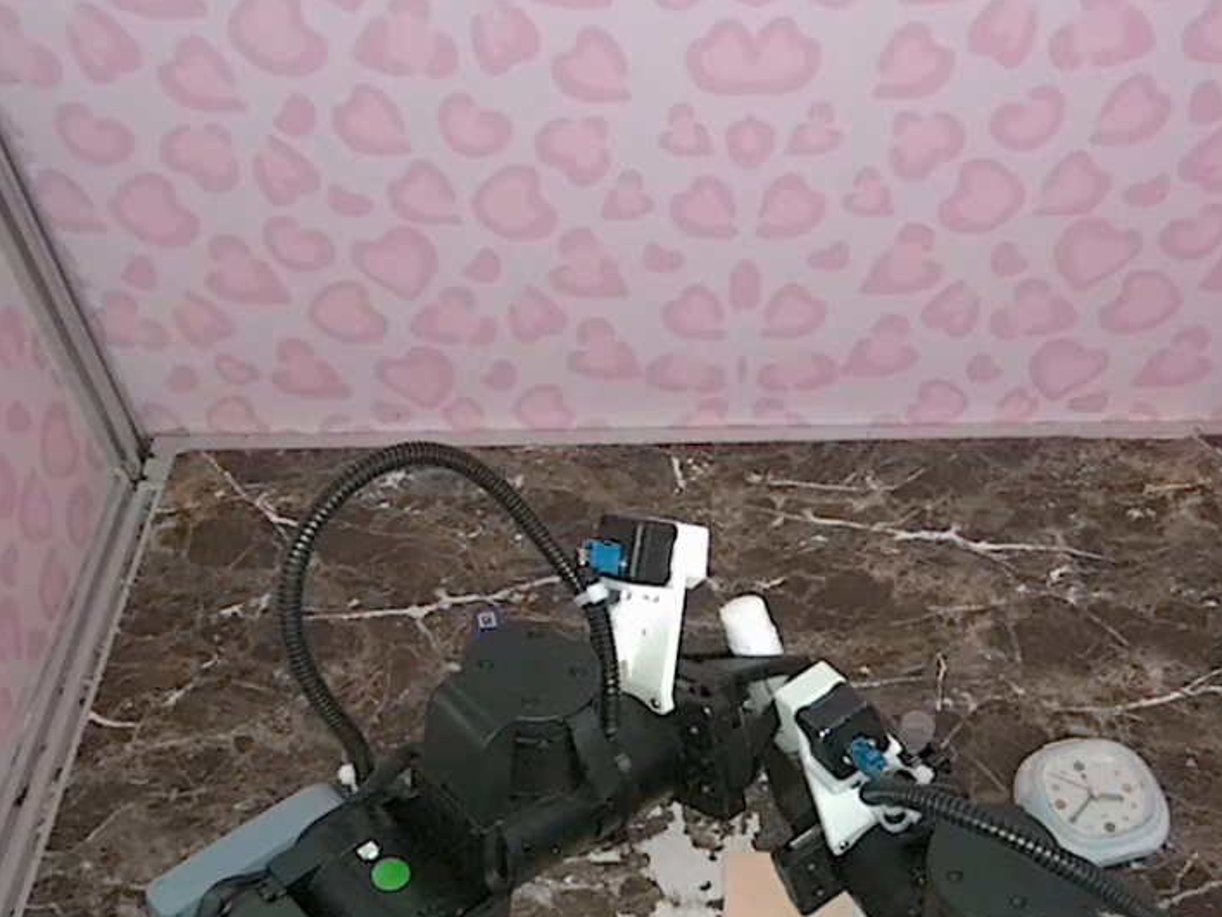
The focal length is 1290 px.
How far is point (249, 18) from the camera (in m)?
0.954
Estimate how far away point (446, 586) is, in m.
1.129
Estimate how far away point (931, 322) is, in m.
1.179
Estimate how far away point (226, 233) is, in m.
1.095
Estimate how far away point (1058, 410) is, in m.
1.260
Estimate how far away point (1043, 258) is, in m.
1.128
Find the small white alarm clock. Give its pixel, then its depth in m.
(1102, 803), 0.952 m
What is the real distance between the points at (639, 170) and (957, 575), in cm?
43.8
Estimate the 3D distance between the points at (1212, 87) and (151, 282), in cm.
89.6
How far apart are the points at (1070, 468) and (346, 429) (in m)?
0.693
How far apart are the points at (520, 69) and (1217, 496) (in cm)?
72.0
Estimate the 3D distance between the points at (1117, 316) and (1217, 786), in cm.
43.6
